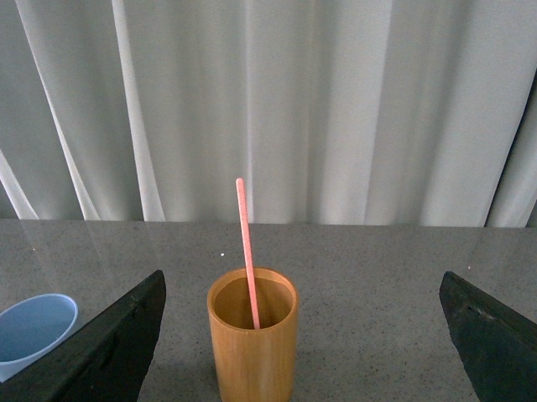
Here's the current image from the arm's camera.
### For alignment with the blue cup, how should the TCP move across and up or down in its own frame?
left 25.0 cm and down 21.0 cm

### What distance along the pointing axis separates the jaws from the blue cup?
15.9 cm

